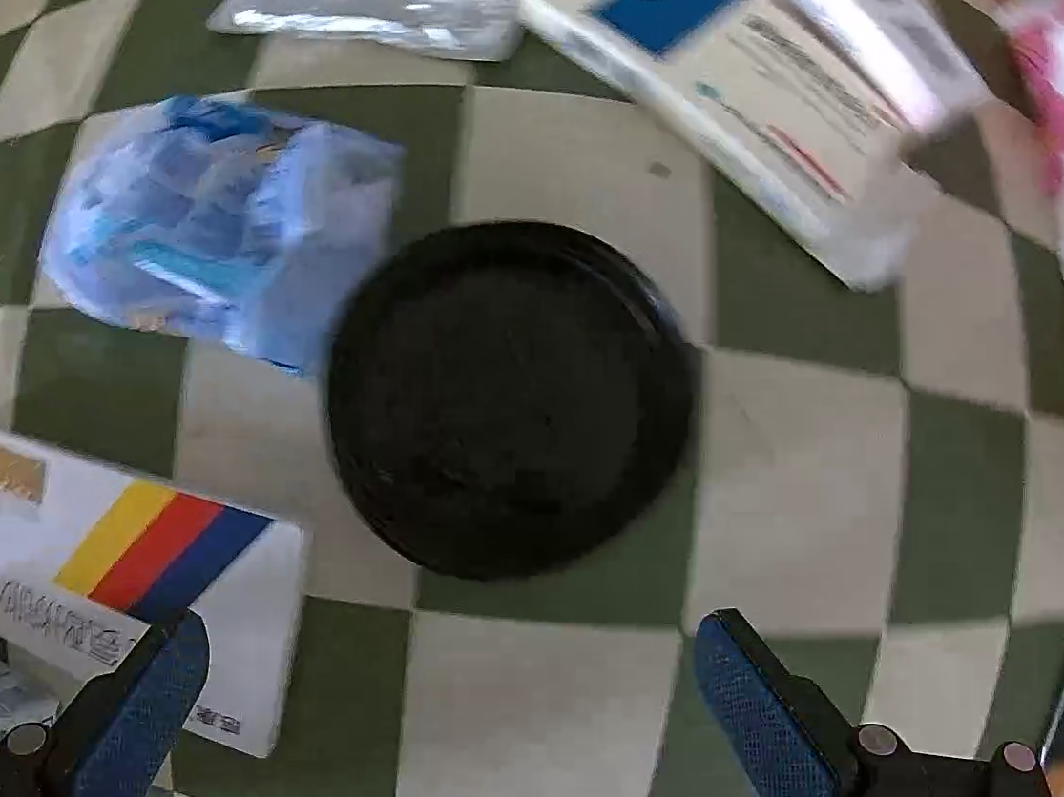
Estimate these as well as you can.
A grasp on the black round lid at (x=511, y=398) requires a jaw opening of about 115 mm.
Judging by eye, the crumpled blue plastic bag at (x=226, y=217) is 167 mm from the camera.
